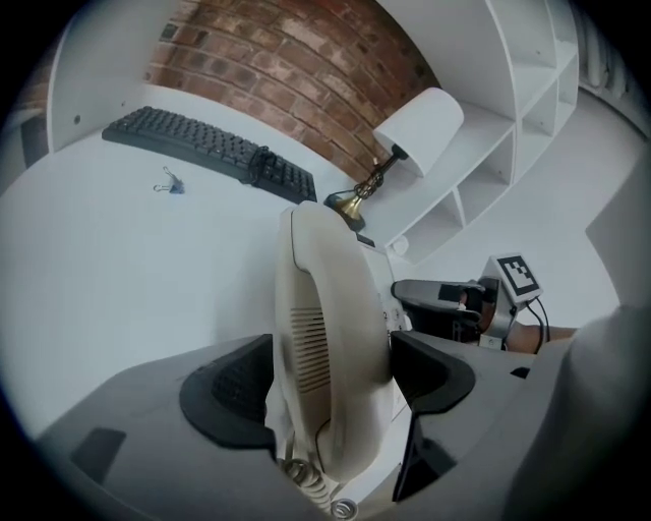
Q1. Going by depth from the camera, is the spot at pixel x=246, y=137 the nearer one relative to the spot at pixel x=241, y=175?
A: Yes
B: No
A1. B

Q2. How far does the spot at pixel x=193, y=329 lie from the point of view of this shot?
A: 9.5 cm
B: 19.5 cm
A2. A

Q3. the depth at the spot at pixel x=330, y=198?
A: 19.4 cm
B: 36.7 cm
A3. B

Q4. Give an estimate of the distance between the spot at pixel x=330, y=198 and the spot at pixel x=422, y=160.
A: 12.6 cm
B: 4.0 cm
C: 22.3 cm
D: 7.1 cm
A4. C

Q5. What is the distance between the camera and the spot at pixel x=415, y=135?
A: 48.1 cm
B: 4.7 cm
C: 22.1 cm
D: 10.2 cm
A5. C

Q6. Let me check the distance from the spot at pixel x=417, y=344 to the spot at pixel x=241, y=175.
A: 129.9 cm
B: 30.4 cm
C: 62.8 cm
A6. B

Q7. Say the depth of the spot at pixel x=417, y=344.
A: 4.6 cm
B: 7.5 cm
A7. B

